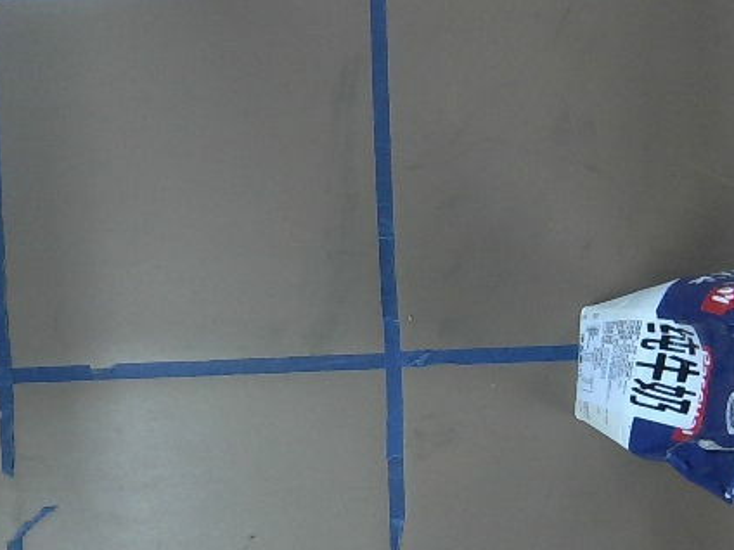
**Question:** The surface at (502, 134) — depth?
**Answer:** 20 inches

**Question:** The surface at (262, 374) — depth?
**Answer:** 20 inches

**Question:** The surface at (345, 31) — depth?
**Answer:** 20 inches

**Question:** The surface at (161, 230) — depth?
**Answer:** 20 inches

**Question:** The surface at (399, 217) — depth?
**Answer:** 20 inches

